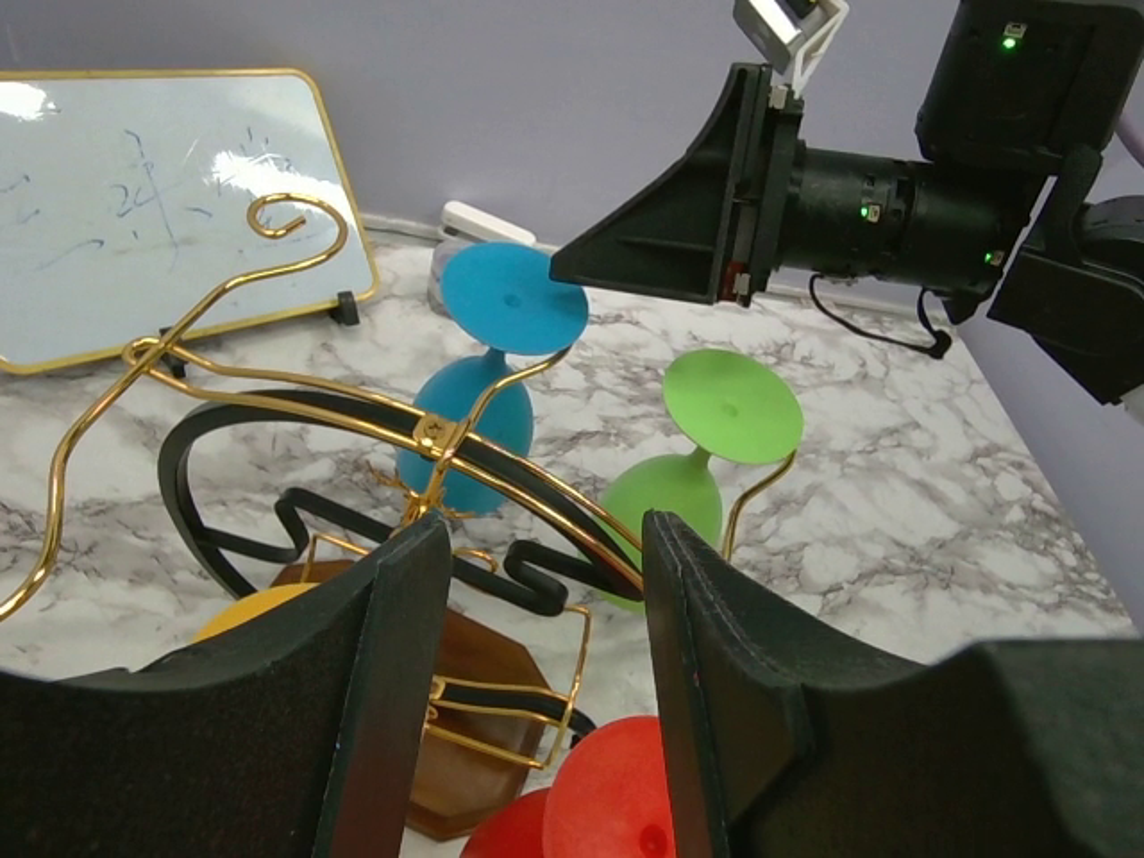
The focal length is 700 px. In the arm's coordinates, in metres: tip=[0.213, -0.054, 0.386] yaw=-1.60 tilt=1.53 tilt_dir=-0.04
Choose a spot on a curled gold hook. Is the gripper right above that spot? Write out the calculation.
Curled gold hook: at (161, 347)
Going straight down, the gripper lands at: (372, 819)
Offset right in the image ≈ -0.129 m
Offset up in the image ≈ 0.124 m
Image right, in the arm's axes = (cos(yaw), sin(yaw)) = (cos(-1.60), sin(-1.60)) = (-0.029, -1.000)
Image up, in the arm's axes = (-sin(yaw), cos(yaw)) = (1.000, -0.029)
Move = offset right × image right + offset up × image up = -0.129 × (-0.029, -1.000) + 0.124 × (1.000, -0.029) = (0.128, 0.125) m
Goal = tip + move = (0.213, -0.054) + (0.128, 0.125) = (0.341, 0.071) m
Length of the move = √(0.128² + 0.125²) = 0.179 m
Lined up (within 0.02 m)? 0.179 ≥ 0.02, so no
